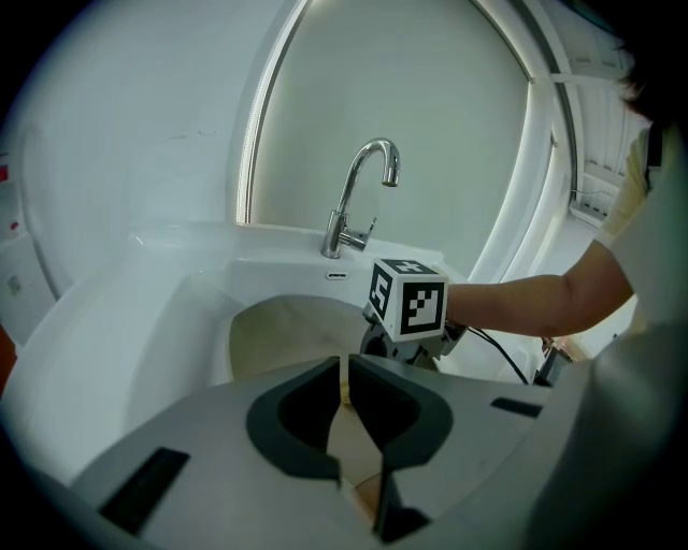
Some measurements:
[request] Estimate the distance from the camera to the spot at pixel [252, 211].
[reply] 44.8 cm.
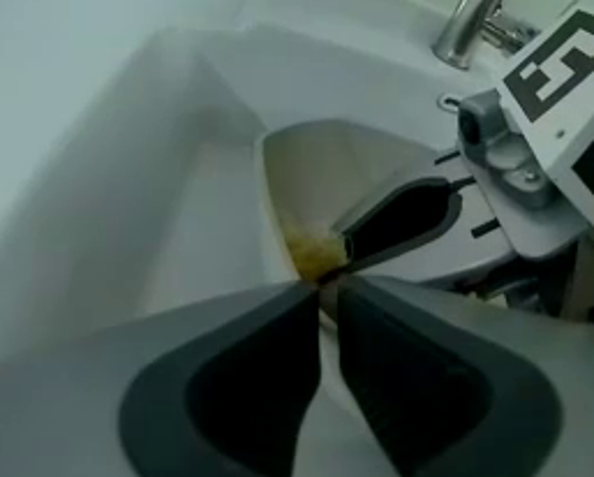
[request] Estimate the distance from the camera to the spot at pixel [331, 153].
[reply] 31.1 cm.
